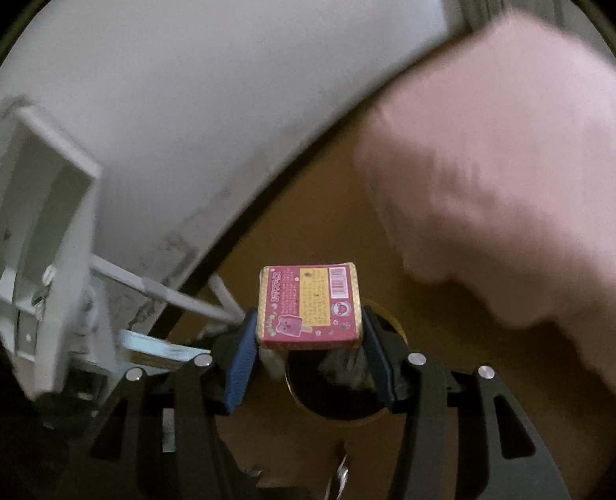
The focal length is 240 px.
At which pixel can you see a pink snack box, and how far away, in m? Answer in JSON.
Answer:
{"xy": [309, 305], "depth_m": 0.114}

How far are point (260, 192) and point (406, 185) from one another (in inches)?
27.23

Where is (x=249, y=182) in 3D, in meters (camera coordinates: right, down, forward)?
(-0.222, -0.259, 0.874)

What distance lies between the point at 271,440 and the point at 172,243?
76.0cm

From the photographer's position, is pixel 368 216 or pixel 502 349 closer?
pixel 502 349

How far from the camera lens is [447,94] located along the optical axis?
1.085 feet

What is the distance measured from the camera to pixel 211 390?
64 millimetres

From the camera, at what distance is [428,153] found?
0.997 ft

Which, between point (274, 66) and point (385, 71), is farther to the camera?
point (385, 71)

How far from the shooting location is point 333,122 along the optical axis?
3.135ft

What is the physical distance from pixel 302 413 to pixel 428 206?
641 mm

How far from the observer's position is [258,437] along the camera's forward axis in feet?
1.956

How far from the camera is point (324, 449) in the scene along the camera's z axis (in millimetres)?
515

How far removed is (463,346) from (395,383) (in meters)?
0.602

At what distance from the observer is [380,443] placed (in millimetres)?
473

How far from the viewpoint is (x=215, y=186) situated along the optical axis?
2.587 ft

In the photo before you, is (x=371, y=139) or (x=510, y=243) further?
(x=371, y=139)

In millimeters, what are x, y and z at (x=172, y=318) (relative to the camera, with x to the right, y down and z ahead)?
(-657, 329, 1003)
